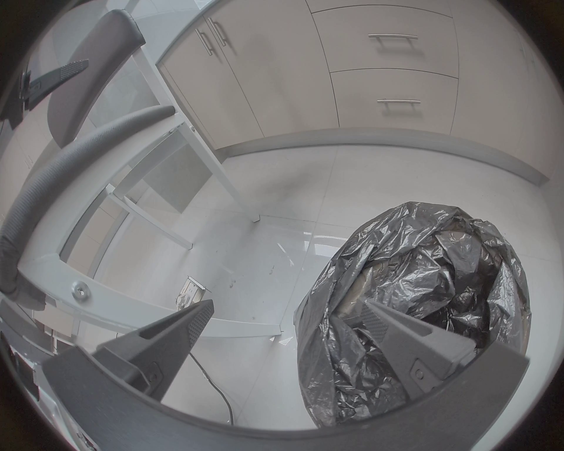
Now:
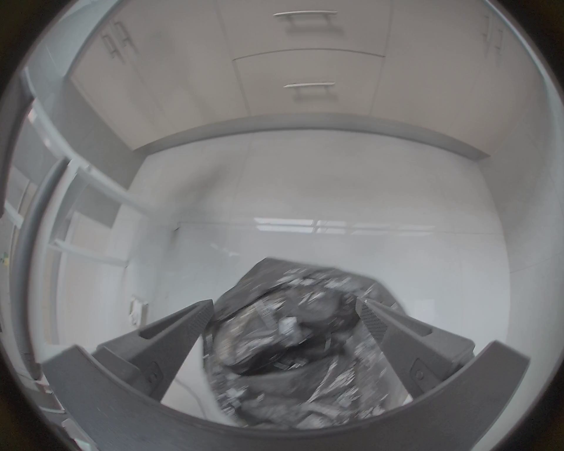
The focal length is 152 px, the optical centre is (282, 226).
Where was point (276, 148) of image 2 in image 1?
[363, 160]
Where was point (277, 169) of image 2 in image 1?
[366, 178]
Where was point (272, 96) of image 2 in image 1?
[363, 110]
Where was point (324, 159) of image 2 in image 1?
[411, 174]
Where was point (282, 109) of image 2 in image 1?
[371, 124]
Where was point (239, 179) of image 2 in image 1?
[328, 183]
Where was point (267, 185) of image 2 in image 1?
[357, 191]
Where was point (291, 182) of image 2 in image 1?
[381, 191]
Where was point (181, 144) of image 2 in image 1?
[264, 150]
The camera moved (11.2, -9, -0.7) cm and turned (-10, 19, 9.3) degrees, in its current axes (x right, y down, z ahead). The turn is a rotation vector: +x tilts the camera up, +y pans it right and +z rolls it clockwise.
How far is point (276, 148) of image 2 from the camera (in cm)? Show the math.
Match in image 1: (363, 160)
Lens distortion: too large to triangulate
Depth ≈ 57.1 cm
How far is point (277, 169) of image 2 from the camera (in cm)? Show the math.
Match in image 1: (366, 178)
Lens distortion: too large to triangulate
Depth ≈ 52.8 cm
